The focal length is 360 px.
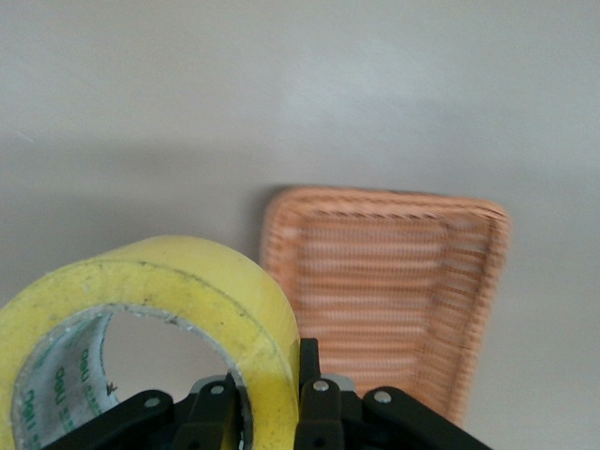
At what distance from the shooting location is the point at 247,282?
4.82 inches

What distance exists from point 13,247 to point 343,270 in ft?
1.14

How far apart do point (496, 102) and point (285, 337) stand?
385mm

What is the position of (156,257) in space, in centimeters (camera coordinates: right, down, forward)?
(-4.4, 0.9, 10.9)

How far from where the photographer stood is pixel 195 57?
0.34 metres

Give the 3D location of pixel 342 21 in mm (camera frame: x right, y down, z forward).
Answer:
(39, -199, 349)

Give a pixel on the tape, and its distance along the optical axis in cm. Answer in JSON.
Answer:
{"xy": [179, 300], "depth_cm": 10.4}

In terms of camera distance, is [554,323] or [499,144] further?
[554,323]

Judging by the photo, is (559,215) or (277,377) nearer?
(277,377)

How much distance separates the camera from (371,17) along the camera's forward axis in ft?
1.15

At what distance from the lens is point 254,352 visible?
110 mm

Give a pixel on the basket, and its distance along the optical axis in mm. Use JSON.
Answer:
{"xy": [394, 282], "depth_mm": 433}

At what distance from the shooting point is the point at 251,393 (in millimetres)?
112

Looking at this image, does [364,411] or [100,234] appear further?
[100,234]

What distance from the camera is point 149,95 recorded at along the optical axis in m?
0.35

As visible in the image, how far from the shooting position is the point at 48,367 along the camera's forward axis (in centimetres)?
11.8

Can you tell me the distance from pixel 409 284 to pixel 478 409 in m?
0.23

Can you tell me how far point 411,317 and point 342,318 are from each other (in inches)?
3.42

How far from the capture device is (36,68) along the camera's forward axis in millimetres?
328
